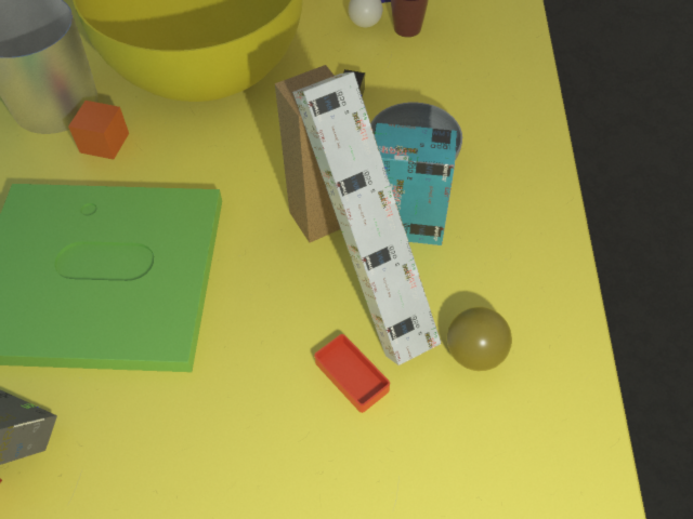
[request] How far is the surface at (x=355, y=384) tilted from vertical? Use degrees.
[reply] ~90 degrees
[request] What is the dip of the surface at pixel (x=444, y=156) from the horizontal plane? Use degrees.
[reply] ~0 degrees
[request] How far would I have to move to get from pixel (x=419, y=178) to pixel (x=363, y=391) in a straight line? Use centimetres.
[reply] ~20 cm
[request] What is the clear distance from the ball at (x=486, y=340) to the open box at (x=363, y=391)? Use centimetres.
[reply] ~6 cm
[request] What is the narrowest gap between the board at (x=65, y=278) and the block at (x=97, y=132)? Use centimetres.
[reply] ~5 cm
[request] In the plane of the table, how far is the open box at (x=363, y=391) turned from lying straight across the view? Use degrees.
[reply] ~50 degrees
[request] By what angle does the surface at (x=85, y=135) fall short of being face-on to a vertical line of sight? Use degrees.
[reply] ~89 degrees
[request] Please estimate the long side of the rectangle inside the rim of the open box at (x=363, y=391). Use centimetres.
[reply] ~6 cm
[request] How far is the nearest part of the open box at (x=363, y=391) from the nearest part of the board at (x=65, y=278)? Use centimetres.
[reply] ~11 cm
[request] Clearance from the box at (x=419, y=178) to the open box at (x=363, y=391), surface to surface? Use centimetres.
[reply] ~12 cm
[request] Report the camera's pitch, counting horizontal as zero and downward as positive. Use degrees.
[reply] ~55 degrees
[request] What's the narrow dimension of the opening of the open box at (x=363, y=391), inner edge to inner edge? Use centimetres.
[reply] ~3 cm
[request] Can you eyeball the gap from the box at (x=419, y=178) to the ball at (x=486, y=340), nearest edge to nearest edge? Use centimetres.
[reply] ~9 cm
